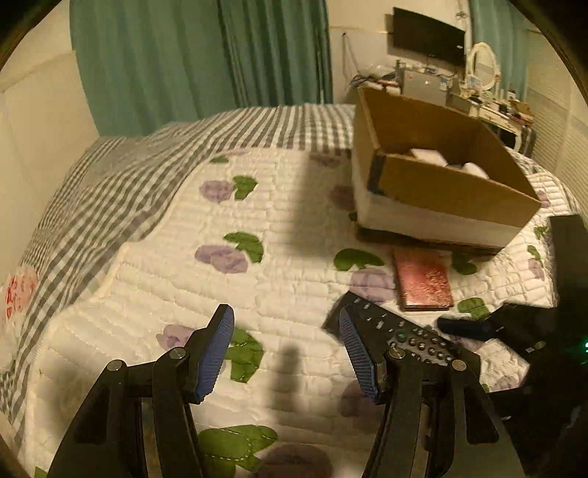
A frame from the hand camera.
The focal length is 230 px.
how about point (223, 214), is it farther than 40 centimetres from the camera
No
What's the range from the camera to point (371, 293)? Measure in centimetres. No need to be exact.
Roughly 20 centimetres
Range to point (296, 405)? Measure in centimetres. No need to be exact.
Roughly 13 centimetres
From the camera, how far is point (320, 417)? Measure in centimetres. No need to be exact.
Roughly 12 centimetres
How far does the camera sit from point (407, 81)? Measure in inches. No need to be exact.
Roughly 45 inches
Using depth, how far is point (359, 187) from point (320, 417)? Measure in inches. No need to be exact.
Roughly 8 inches
